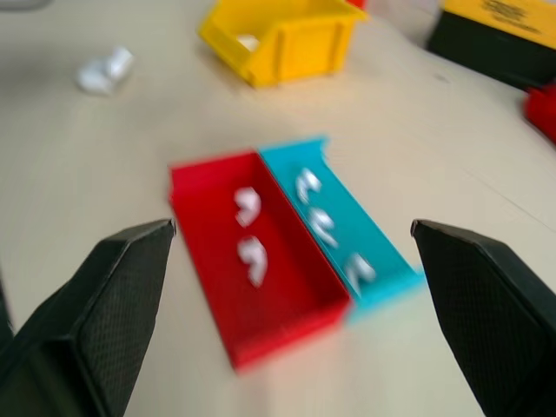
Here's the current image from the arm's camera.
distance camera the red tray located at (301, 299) The depth is 23.1 cm.
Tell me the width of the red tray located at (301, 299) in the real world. That'd be about 7.9 cm.
